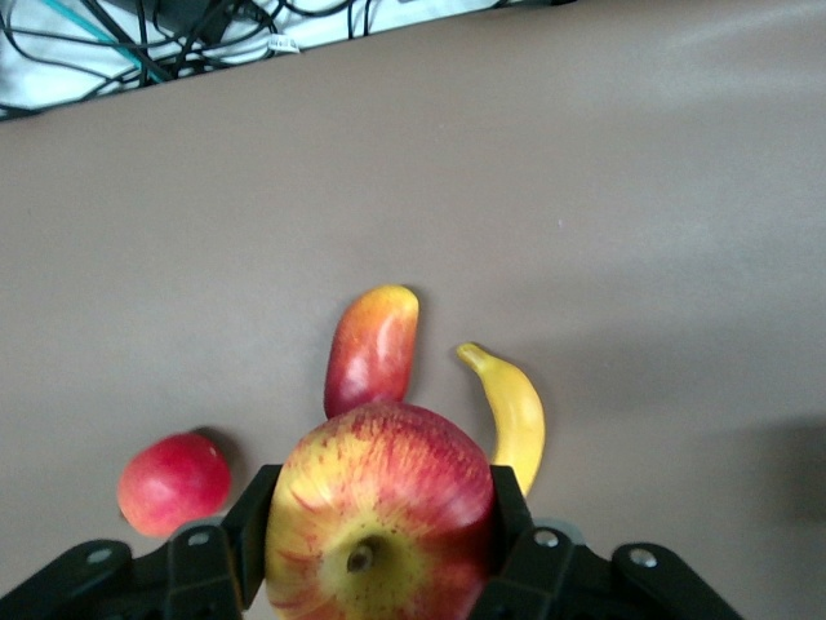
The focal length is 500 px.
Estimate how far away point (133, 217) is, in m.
0.435
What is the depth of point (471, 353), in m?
0.407
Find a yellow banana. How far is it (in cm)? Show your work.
Position in the image: (511, 394)
Opposite edges: (491, 353), (532, 483)
Size in the image = sqrt((532 - 491)^2 + (483 - 353)^2) = 136 px
Real size ≈ 10.4 cm
Distance from the camera = focal length * real size / size in the image = 500 * 10.4 / 136 = 38.2 cm
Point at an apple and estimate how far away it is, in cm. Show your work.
Position in the image: (380, 528)
Opposite edges: (270, 511), (492, 511)
Size in the image = 492 - 270 = 222 px
Real size ≈ 5.8 cm
Distance from the camera = focal length * real size / size in the image = 500 * 5.8 / 222 = 13.1 cm
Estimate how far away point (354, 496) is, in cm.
12.5
